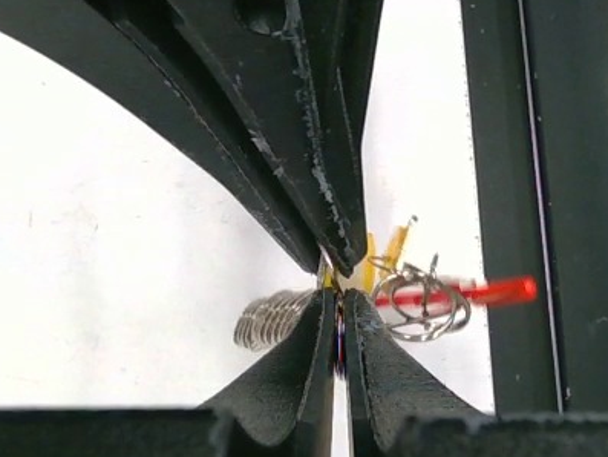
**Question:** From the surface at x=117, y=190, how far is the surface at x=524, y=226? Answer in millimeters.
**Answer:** Approximately 240 millimeters.

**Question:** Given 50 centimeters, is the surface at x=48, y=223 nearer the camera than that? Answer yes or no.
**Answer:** Yes.

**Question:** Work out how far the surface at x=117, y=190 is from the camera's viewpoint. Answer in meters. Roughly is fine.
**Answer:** Approximately 0.37 meters.

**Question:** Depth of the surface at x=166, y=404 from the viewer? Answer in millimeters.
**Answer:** Approximately 349 millimeters.

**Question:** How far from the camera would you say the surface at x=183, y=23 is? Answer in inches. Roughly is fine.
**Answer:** Approximately 4 inches.

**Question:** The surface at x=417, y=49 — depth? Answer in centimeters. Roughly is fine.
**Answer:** Approximately 35 centimeters.

